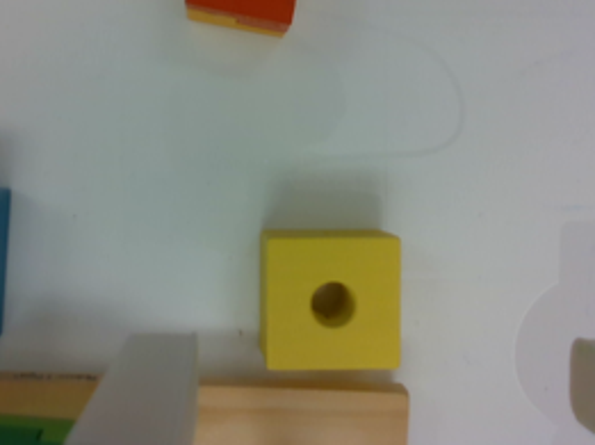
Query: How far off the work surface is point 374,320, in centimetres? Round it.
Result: 3
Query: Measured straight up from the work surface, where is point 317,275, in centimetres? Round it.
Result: 3
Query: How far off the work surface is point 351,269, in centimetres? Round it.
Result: 3
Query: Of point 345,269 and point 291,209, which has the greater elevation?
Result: point 345,269
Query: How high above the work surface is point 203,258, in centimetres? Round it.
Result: 0
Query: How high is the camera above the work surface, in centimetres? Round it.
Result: 29
